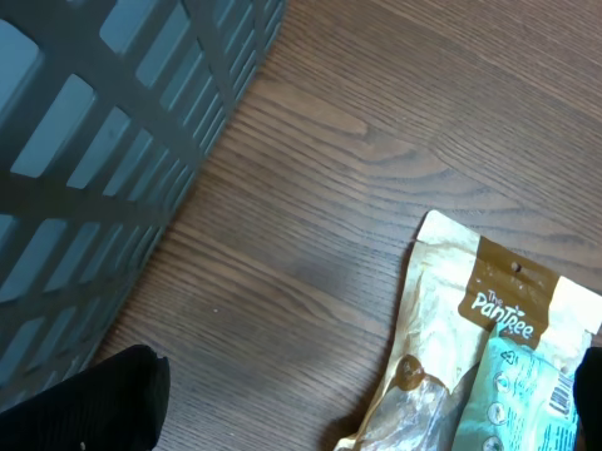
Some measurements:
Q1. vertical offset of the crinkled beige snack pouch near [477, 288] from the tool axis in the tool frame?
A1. The TCP, moving up or down in the gripper frame to center on the crinkled beige snack pouch near [477, 288], needs to go 90mm down.

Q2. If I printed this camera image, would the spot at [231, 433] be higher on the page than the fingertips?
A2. No.

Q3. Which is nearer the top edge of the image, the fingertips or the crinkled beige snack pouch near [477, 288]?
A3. The crinkled beige snack pouch near [477, 288] is nearer the top of the image than the fingertips.

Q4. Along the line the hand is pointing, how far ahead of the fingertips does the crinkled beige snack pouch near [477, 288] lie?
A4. Counting only the direction the gripper points, the crinkled beige snack pouch near [477, 288] is ahead of the jaw tips by 163mm.

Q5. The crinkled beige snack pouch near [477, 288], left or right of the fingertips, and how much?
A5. Centering the tool tip on the crinkled beige snack pouch near [477, 288] calls for a sideways translation of 82mm to the right.

